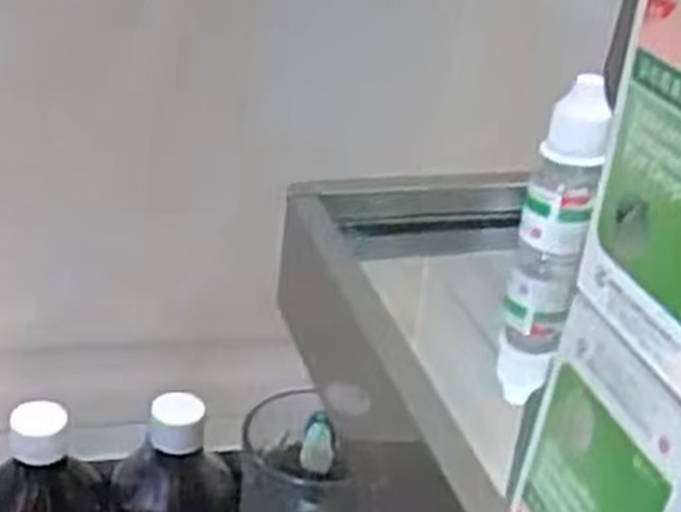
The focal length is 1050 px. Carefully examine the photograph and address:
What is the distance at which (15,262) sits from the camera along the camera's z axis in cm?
49.8

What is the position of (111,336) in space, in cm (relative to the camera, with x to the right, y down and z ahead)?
(-11.8, 4.2, 53.1)

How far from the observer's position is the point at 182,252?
524 mm

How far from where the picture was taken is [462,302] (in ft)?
1.88

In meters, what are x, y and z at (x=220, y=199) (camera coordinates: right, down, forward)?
(-0.059, -0.028, 0.512)

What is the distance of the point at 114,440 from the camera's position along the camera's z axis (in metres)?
0.55

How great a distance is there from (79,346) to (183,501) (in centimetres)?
9.8

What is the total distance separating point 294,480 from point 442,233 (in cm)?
18.2

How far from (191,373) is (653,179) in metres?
0.32

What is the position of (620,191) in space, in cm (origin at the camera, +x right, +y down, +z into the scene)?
(7.6, -1.7, 29.6)

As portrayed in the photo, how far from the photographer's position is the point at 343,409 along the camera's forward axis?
0.52 meters

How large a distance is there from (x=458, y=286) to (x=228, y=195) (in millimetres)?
136

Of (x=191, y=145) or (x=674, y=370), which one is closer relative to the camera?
(x=674, y=370)

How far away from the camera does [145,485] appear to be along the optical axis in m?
0.50

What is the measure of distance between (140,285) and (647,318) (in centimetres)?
29.9

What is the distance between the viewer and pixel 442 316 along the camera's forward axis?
0.58 meters

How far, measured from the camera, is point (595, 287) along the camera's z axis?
31.2cm

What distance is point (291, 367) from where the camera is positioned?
0.55 m

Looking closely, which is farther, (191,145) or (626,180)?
(191,145)

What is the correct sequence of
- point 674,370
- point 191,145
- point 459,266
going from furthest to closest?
point 459,266 > point 191,145 > point 674,370

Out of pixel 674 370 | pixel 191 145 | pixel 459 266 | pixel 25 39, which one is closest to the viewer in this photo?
pixel 674 370

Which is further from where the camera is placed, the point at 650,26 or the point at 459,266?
the point at 459,266

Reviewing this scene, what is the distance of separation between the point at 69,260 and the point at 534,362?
25.3 centimetres
